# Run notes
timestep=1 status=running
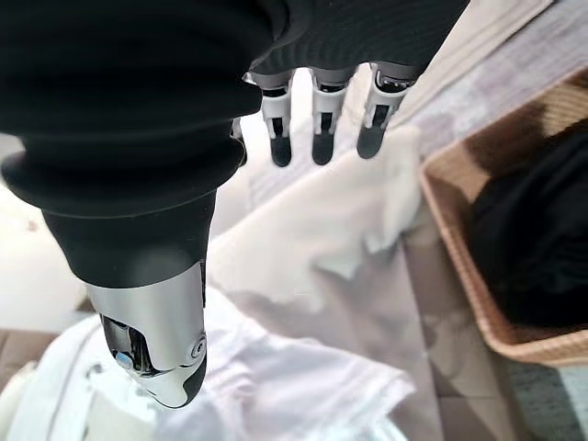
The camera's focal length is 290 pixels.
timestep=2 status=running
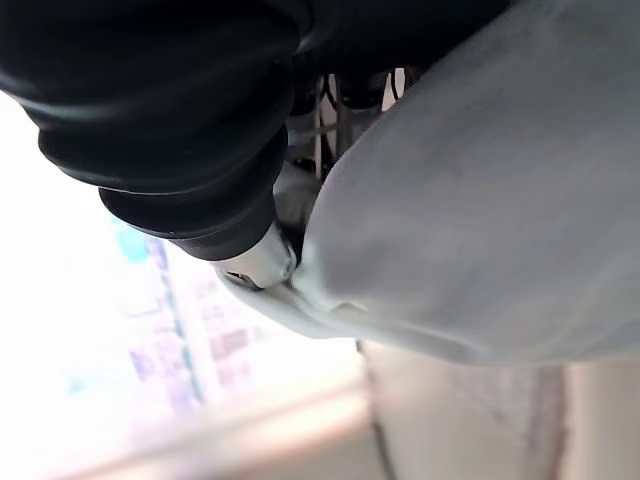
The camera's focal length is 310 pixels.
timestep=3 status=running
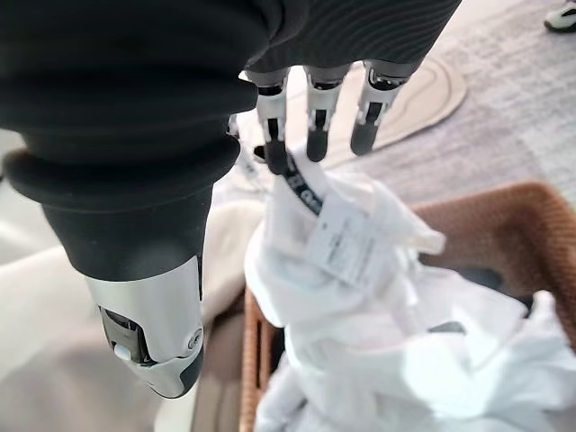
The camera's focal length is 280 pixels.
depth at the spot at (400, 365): 21.6 cm.
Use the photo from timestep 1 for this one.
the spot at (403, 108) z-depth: 82.5 cm.
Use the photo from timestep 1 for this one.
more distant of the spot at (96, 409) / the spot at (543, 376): The spot at (96, 409).
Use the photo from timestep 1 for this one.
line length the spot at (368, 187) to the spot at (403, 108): 52.5 cm.
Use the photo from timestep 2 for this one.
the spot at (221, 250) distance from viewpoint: 7.5 cm.
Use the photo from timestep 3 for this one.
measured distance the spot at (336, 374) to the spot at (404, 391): 5.3 cm.
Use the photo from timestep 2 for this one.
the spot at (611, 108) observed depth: 7.6 cm.
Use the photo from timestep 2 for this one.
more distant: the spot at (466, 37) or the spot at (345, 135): The spot at (345, 135).
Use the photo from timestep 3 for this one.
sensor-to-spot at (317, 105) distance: 13.6 cm.
